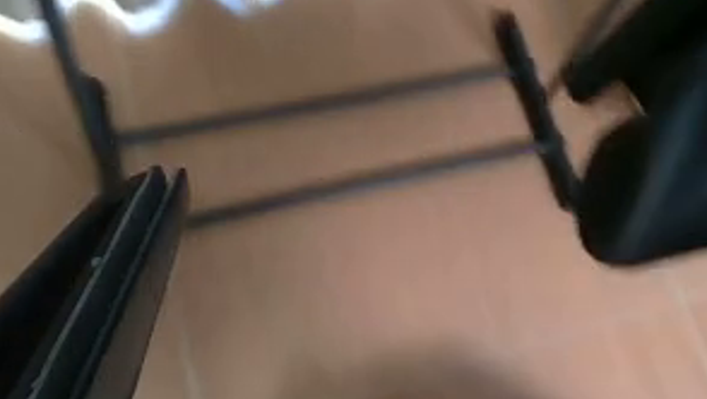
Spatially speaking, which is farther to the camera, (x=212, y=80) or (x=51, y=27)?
(x=212, y=80)

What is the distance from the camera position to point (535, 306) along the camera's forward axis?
131.9 cm

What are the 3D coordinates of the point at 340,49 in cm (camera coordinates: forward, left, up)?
(145.6, 2.2, 27.4)

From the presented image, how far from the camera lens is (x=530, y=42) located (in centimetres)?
151.9

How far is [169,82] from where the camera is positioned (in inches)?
54.70

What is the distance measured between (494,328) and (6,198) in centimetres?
80.5

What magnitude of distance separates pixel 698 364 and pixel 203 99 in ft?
3.168

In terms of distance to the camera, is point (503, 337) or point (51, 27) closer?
point (51, 27)

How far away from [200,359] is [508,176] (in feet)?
2.007

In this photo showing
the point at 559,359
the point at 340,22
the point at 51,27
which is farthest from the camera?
the point at 340,22

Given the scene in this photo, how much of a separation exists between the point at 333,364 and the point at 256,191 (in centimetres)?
31.5

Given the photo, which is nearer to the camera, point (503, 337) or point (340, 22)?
point (503, 337)

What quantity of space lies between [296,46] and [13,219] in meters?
0.556

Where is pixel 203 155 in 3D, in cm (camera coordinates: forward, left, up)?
(134.8, 24.8, 7.5)

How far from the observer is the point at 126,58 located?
1394 mm

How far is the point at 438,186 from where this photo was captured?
54.37 inches

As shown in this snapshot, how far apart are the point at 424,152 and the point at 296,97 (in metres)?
0.244

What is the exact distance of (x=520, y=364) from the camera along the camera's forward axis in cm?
127.9

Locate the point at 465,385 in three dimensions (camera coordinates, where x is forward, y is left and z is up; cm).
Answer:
(125.5, -18.0, -29.8)

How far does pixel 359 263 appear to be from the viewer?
1.312 m

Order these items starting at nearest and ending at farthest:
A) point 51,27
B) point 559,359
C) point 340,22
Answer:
1. point 51,27
2. point 559,359
3. point 340,22

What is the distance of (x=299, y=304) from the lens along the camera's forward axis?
127.4cm

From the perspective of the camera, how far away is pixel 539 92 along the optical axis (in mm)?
1433
